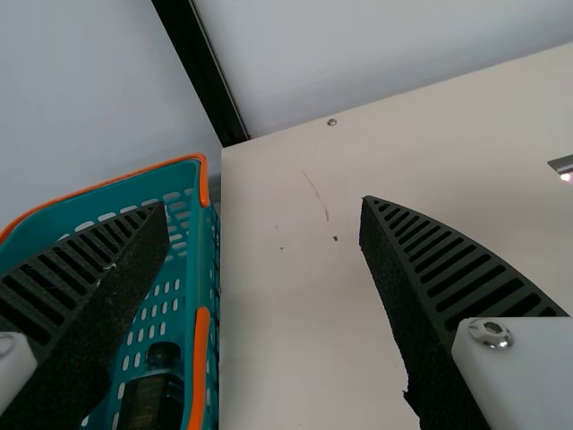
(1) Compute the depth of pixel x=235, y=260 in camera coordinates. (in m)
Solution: 0.393 m.
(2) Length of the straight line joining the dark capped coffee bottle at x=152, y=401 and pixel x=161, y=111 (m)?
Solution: 0.424 m.
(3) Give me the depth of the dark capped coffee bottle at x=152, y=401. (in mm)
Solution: 292 mm.
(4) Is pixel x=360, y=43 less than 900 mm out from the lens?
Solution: Yes.
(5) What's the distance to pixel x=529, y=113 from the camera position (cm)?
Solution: 42.6 cm.
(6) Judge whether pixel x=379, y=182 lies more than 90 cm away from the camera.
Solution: No.
